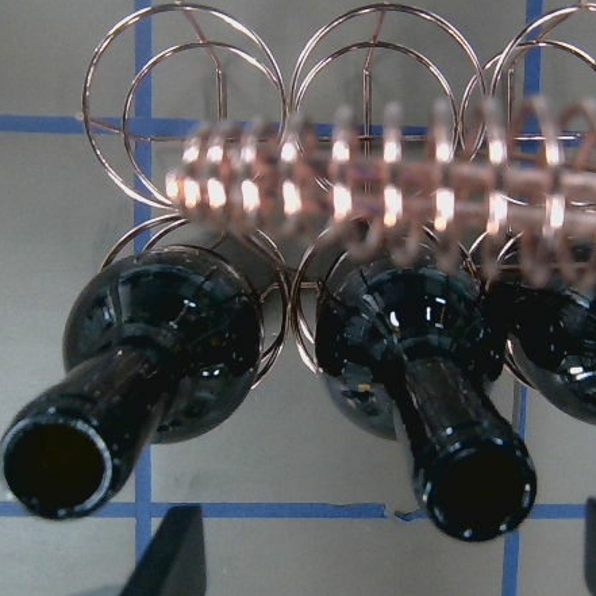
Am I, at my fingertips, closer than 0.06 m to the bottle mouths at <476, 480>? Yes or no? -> Yes
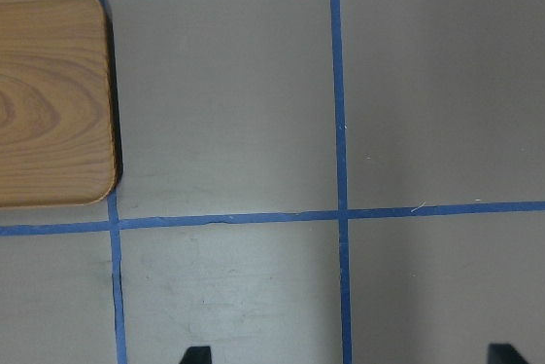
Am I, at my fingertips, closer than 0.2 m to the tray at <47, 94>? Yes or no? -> No
